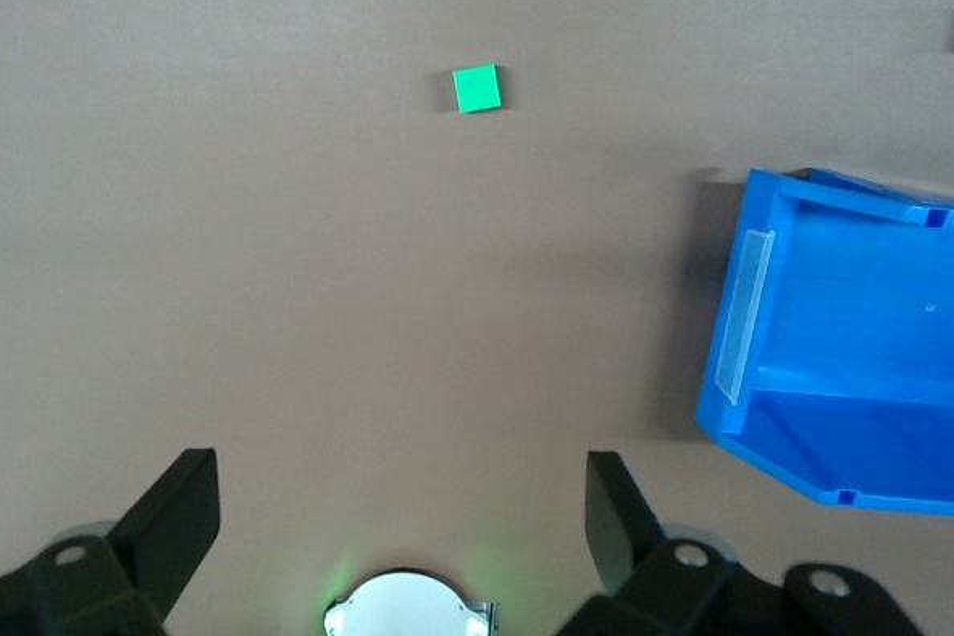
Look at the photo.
### How far away along the pointing direction is the green cube from the gripper fingertips (inches)? Answer in JSON.
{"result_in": 14.3}

### Looking at the image, is the green cube situated on the gripper's left or right? Answer in JSON.
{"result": "right"}

### End effector frame, image vertical: up or down toward the green cube? Answer in JSON.
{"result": "up"}

